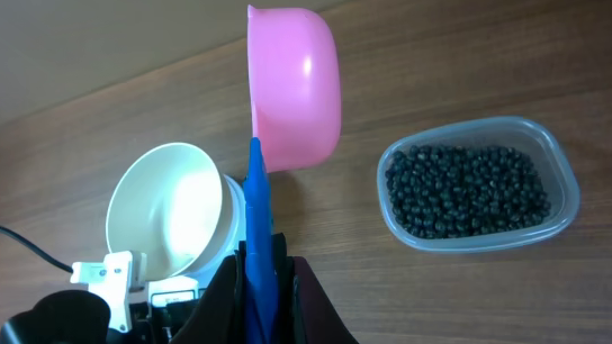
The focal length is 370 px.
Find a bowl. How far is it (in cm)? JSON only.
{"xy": [514, 132], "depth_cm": 34.8}
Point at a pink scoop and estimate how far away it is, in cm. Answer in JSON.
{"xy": [295, 87], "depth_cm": 12.0}
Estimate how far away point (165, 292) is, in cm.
47.4
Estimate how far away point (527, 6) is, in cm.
46.0
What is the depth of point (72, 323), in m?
0.271
